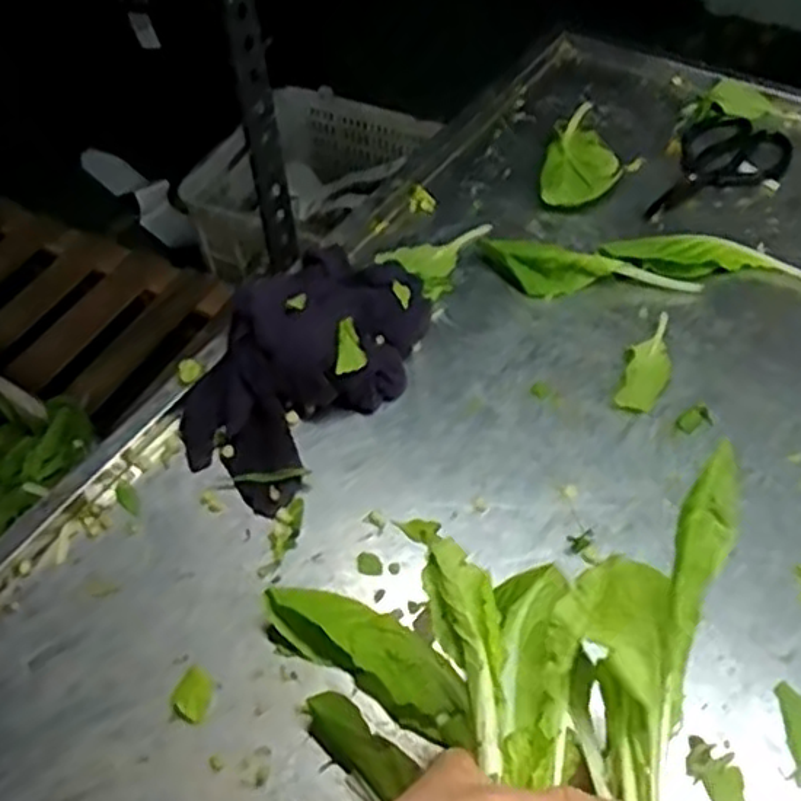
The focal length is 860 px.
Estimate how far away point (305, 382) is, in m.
0.647
